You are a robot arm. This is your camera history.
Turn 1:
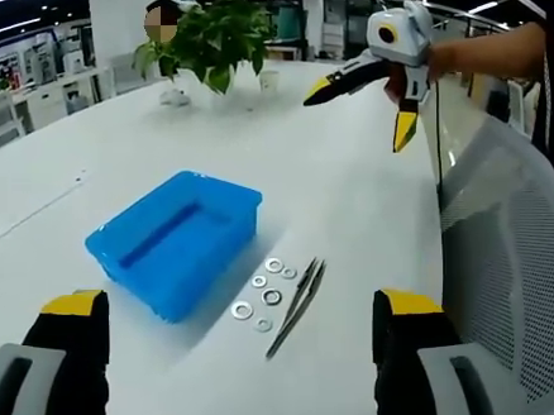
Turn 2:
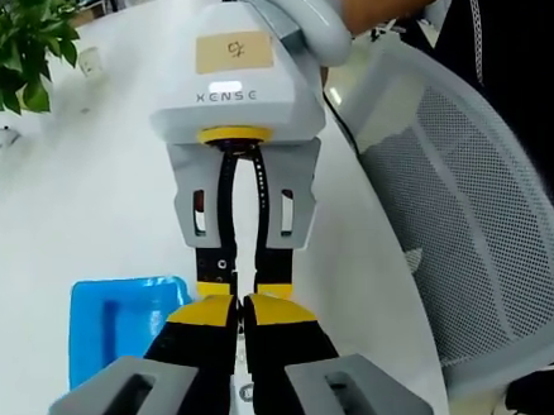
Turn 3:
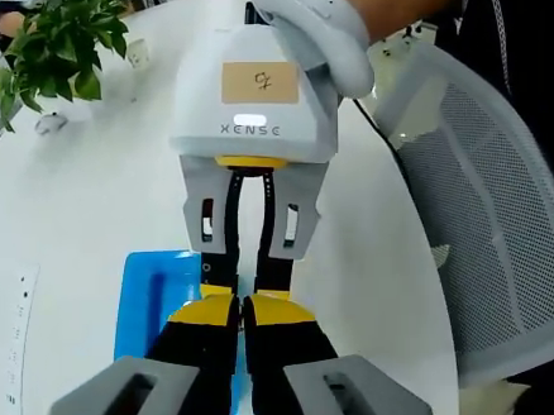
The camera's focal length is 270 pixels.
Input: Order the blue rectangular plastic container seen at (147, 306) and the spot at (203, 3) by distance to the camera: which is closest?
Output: The blue rectangular plastic container seen at (147, 306).
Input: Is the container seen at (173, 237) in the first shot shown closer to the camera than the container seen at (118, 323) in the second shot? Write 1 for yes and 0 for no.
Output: 0
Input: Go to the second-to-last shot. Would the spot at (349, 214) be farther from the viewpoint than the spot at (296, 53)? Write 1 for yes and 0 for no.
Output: 1
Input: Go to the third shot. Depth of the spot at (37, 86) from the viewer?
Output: About 31.9 cm.
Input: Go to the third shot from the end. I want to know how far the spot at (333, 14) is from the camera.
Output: About 461.3 cm.
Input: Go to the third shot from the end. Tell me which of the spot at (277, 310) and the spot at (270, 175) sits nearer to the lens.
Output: The spot at (277, 310).
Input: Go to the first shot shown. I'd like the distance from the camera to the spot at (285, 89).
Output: About 92.5 cm.
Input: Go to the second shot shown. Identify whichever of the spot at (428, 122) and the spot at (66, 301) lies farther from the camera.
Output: The spot at (428, 122).
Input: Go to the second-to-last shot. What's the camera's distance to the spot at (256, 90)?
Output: About 7.6 cm.
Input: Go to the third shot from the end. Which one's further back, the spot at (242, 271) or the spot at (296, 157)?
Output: The spot at (296, 157).
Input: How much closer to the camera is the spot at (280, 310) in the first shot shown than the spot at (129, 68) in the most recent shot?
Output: 39.2 cm.
